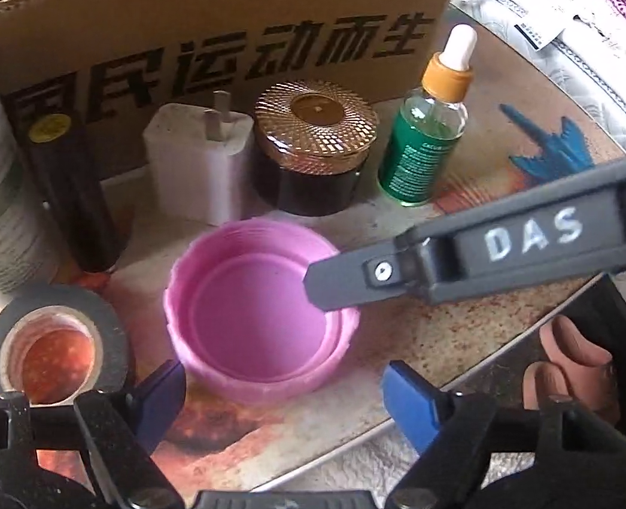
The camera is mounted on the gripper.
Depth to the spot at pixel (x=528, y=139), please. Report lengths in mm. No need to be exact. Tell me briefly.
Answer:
305 mm.
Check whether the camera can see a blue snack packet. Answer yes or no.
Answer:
no
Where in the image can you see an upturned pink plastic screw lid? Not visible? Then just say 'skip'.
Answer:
(x=260, y=320)
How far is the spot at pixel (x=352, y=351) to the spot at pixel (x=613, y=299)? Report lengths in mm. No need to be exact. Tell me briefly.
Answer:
About 505 mm apart.
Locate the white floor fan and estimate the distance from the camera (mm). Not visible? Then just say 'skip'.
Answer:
skip
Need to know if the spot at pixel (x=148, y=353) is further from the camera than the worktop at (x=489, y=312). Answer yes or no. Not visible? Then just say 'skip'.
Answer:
no
